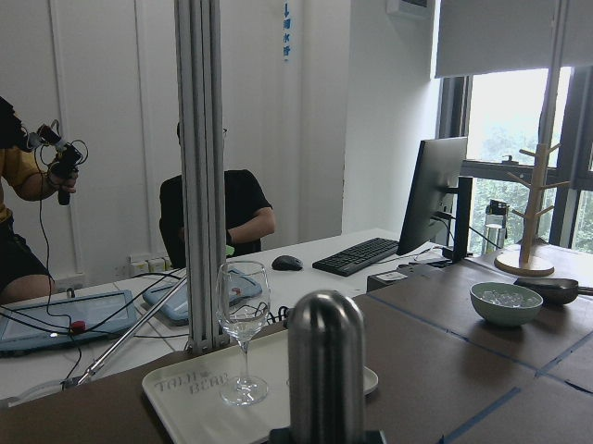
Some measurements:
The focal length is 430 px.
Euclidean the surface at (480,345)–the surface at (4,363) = 94.5 centimetres
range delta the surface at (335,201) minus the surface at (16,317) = 163.1 centimetres
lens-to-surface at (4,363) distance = 88.6 centimetres
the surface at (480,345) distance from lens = 77.6 centimetres
